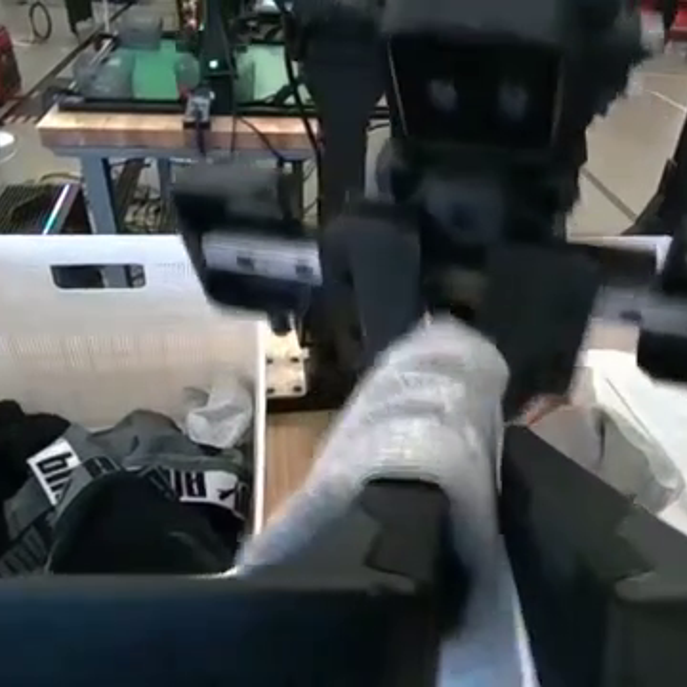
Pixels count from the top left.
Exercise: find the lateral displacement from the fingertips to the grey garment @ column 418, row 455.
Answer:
Roughly 1.1 centimeters left.
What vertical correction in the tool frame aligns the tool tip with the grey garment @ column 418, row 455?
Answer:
Should be 1.1 centimeters up.
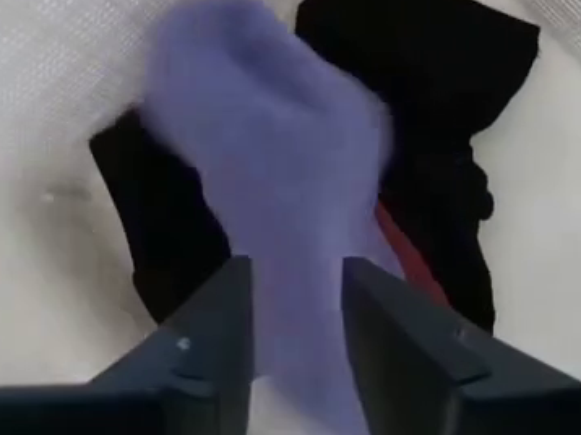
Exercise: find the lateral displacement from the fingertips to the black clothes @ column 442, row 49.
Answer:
Roughly 8.2 centimeters right.
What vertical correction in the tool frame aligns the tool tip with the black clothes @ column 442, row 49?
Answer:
Should be 2.7 centimeters up.
